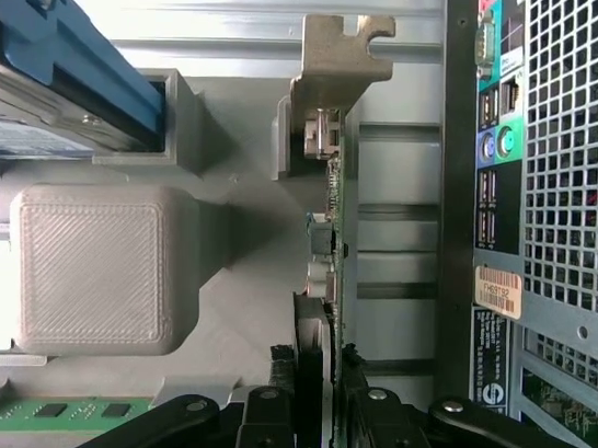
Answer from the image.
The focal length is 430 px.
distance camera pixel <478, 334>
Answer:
0.202 meters
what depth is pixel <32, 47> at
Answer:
0.083 meters
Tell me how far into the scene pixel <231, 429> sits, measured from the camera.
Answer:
0.096 meters
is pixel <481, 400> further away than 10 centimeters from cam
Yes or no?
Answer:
yes
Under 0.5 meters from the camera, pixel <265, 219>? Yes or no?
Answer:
yes
